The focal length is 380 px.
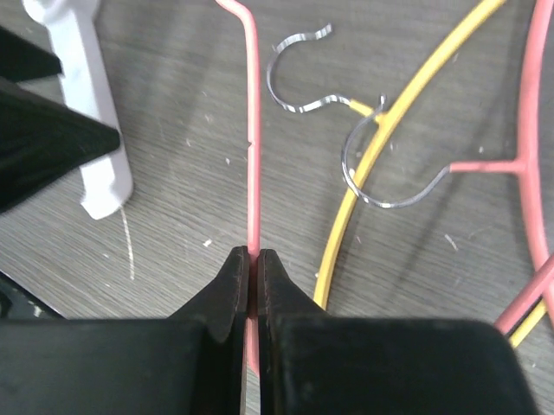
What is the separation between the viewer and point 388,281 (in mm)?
214

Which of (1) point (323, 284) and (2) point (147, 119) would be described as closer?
(1) point (323, 284)

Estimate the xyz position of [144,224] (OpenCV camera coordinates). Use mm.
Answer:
(-99, 13, 276)

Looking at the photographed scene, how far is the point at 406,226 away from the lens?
0.21m

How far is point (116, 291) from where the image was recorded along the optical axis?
0.934 feet

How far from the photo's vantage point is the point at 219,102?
255 millimetres

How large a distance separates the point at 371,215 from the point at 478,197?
0.06 m

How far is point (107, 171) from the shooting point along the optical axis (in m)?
0.26

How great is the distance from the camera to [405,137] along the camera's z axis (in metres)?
0.21

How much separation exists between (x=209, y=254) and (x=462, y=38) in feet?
0.64

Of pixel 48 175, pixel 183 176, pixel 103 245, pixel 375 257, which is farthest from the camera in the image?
pixel 103 245

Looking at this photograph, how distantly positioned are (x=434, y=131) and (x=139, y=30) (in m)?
0.22

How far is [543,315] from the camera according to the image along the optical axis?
18.8 centimetres

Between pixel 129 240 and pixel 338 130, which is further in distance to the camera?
pixel 129 240

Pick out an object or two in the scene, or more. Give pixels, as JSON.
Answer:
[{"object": "thin pink hanger", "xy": [251, 130]}, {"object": "tangled yellow hanger", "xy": [344, 207]}]

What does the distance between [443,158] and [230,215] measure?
5.22 inches

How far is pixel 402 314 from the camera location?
0.21m

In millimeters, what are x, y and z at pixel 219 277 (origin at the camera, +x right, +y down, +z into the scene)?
(-16, 20, 106)
